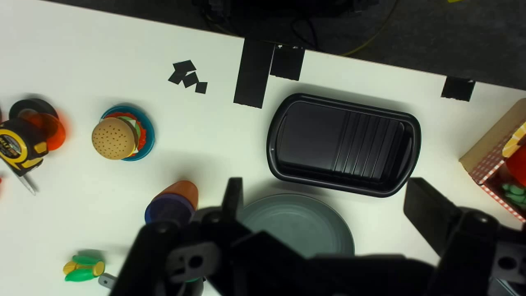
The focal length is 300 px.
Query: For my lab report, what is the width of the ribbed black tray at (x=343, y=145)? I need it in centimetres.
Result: 15.4 cm
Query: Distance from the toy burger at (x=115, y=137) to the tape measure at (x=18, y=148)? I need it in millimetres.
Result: 153 mm
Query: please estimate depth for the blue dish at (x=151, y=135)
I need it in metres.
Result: 0.524 m
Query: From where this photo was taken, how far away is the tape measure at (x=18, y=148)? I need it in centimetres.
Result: 47.2 cm
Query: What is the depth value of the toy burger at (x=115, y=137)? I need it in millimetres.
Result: 471 mm
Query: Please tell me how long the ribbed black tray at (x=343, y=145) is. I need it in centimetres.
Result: 26.1 cm
